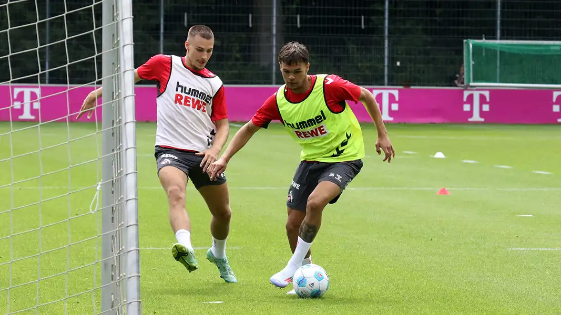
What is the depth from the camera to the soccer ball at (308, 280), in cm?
1322.7
